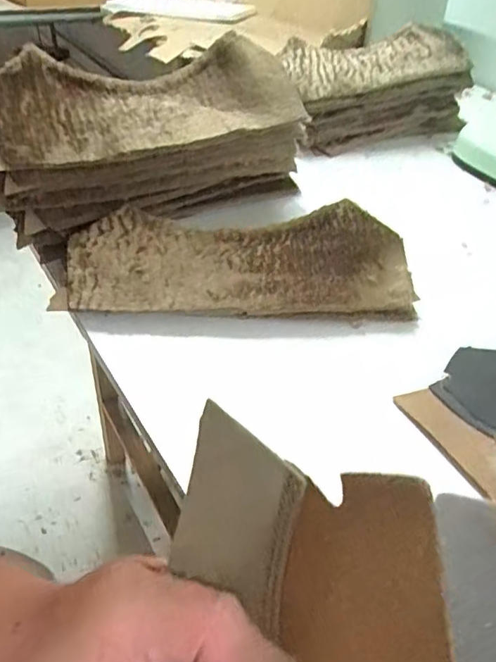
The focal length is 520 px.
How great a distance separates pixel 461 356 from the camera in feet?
1.486

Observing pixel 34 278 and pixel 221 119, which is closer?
pixel 221 119

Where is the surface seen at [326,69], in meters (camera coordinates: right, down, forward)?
(0.123, -0.411, 0.819)

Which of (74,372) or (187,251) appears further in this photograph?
(74,372)

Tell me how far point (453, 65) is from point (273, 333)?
654mm

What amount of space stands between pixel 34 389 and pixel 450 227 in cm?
108.5

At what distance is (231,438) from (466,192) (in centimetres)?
70.2

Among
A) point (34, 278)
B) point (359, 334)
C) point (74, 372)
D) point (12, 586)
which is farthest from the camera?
point (34, 278)

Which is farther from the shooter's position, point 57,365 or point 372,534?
point 57,365

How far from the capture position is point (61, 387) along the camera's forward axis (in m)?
1.349

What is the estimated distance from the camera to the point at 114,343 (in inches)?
19.65

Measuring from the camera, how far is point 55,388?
134.6cm

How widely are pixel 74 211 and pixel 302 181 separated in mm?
337

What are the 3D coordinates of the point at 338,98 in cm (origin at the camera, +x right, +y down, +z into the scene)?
(13.7, -35.3, 79.0)

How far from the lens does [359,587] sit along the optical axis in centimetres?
15.1

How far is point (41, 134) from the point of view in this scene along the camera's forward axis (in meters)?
0.504

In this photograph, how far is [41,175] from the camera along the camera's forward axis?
501 millimetres

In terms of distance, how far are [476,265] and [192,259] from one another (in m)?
0.355

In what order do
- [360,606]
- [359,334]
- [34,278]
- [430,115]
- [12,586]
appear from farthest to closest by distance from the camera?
[34,278] > [430,115] > [359,334] > [12,586] > [360,606]

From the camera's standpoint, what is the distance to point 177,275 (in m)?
0.510

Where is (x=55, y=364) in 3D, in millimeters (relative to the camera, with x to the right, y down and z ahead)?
(-523, 91, 1421)

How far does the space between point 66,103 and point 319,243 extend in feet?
0.975

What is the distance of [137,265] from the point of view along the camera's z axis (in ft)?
1.681
